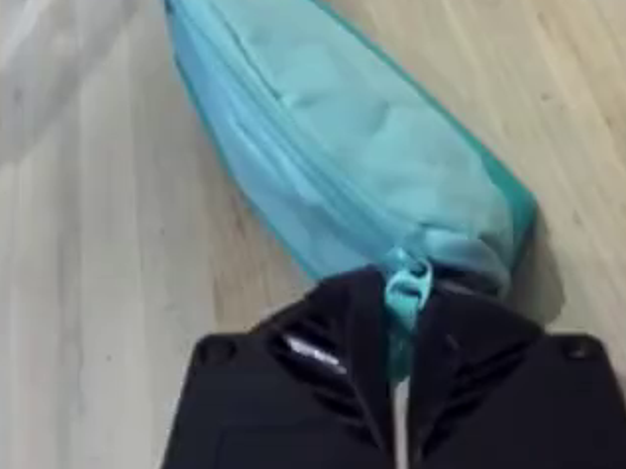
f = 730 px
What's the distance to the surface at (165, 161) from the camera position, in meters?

0.408 m.

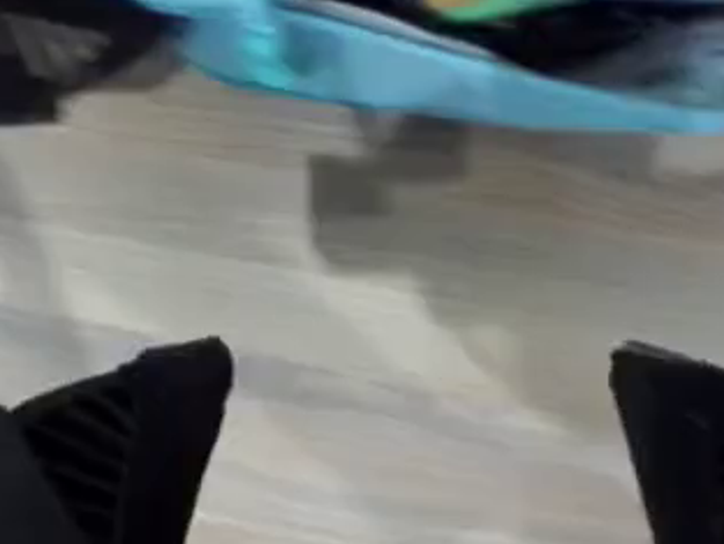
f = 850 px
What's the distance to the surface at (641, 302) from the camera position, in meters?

0.359 m.

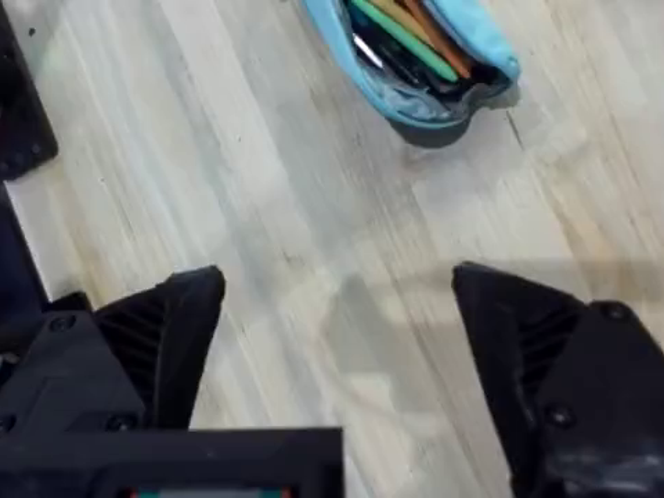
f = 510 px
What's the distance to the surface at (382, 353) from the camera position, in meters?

0.418 m.

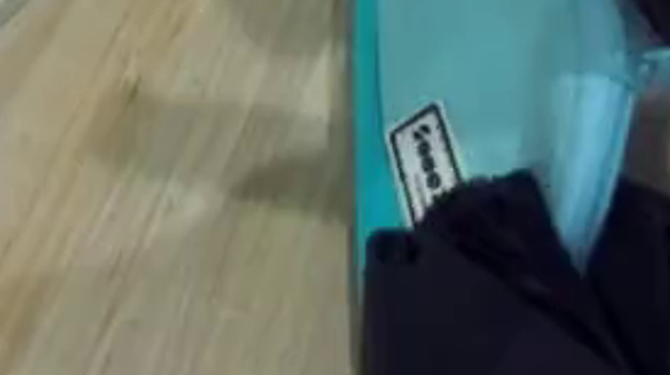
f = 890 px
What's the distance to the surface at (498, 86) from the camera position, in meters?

0.196 m.

